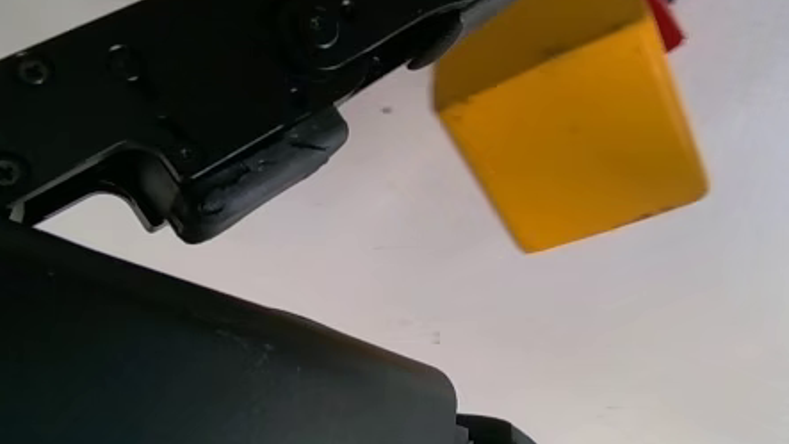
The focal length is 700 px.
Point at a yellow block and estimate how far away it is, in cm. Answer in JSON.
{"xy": [577, 102], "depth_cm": 14.1}
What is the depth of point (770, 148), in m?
0.263
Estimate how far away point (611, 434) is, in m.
0.393
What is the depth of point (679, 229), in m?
0.292
